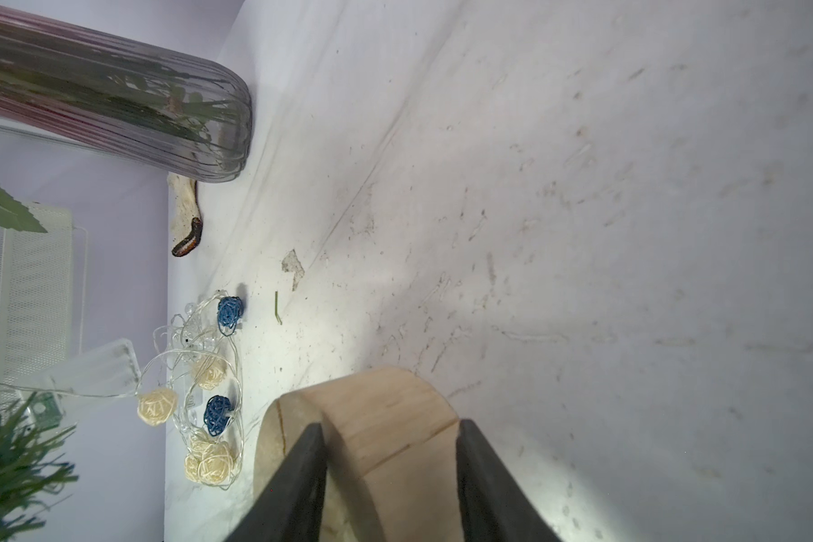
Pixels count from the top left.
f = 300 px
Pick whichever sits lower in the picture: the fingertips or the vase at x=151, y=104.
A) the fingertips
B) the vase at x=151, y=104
A

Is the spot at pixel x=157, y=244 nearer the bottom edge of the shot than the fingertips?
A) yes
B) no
B

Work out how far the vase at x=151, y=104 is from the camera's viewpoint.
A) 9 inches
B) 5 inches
A

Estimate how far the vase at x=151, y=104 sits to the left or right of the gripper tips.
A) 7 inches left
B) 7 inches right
A

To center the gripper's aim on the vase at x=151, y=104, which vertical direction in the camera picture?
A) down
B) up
B

